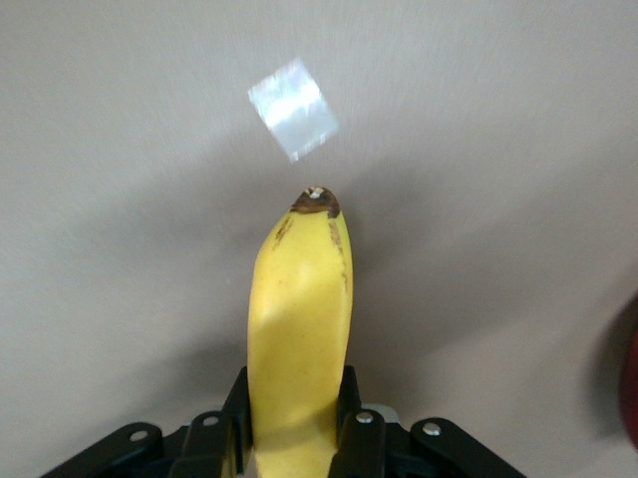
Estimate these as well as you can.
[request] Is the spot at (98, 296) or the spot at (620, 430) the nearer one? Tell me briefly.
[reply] the spot at (98, 296)
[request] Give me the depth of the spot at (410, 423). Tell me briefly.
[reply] Roughly 7.1 inches.
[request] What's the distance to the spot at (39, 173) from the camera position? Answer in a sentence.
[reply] It's roughly 5.7 inches from the lens.
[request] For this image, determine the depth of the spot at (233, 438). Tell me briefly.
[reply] Approximately 4.7 inches.
